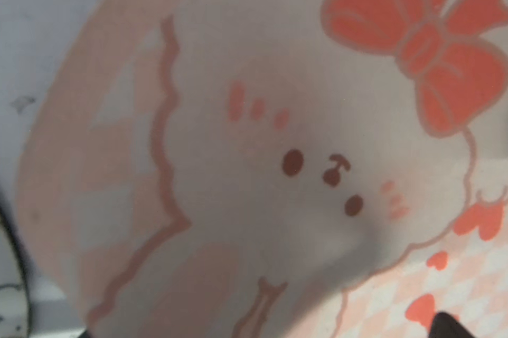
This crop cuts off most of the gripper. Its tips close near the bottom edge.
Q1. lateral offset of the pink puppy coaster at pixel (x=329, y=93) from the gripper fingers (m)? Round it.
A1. 0.01 m to the right

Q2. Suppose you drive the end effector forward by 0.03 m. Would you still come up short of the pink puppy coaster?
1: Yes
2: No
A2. 2: No

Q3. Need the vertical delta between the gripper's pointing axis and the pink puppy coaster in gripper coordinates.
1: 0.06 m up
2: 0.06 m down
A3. 1: 0.06 m up

